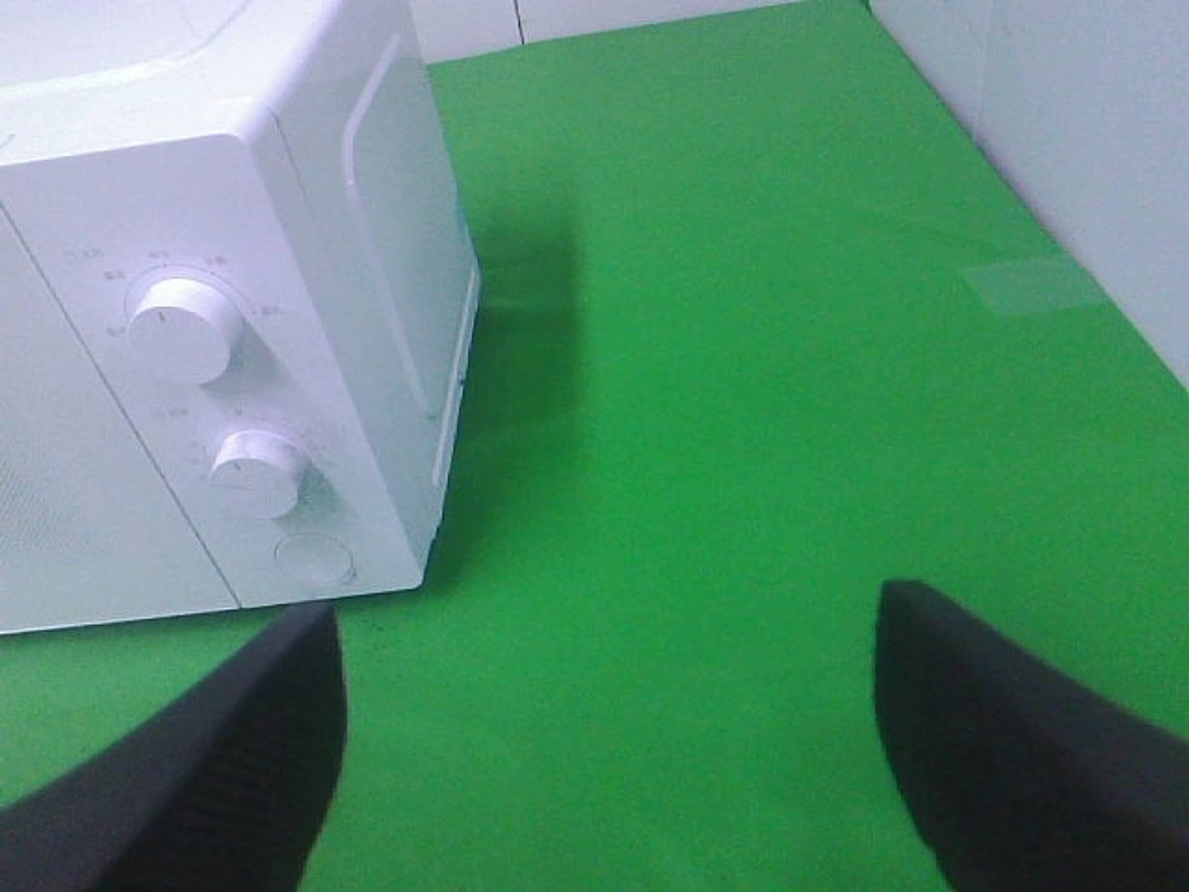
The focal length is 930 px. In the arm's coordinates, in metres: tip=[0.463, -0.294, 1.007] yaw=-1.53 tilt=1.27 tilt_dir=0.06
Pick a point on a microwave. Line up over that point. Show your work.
Microwave: at (242, 270)
Going straight down, the gripper lands: below the picture
Gap right in the picture ≈ -0.128 m
Gap up in the picture ≈ 0.223 m
Picture right, in the arm's axes = (cos(yaw), sin(yaw)) = (cos(-1.53), sin(-1.53)) = (0.041, -0.999)
Picture up, in the arm's axes = (-sin(yaw), cos(yaw)) = (0.999, 0.041)
Move = gap right × picture right + gap up × picture up = -0.128 × (0.041, -0.999) + 0.223 × (0.999, 0.041) = (0.218, 0.137) m
Goal = tip + move = (0.463, -0.294) + (0.218, 0.137) = (0.681, -0.157) m
Distance to move = √(0.218² + 0.137²) = 0.257 m
Lined up already (within 0.02 m)? 0.257 ≥ 0.02, so no
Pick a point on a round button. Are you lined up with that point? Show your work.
Round button: at (188, 326)
Going straight down, the gripper lands: below the picture
Gap right in the picture ≈ -0.147 m
Gap up in the picture ≈ 0.207 m
Picture right, in the arm's axes = (cos(yaw), sin(yaw)) = (cos(-1.53), sin(-1.53)) = (0.041, -0.999)
Picture up, in the arm's axes = (-sin(yaw), cos(yaw)) = (0.999, 0.041)
Move = gap right × picture right + gap up × picture up = -0.147 × (0.041, -0.999) + 0.207 × (0.999, 0.041) = (0.201, 0.155) m
Goal = tip + move = (0.463, -0.294) + (0.201, 0.155) = (0.664, -0.139) m
Distance to move = √(0.201² + 0.155²) = 0.254 m
Lined up (within 0.02 m)? 0.254 ≥ 0.02, so no
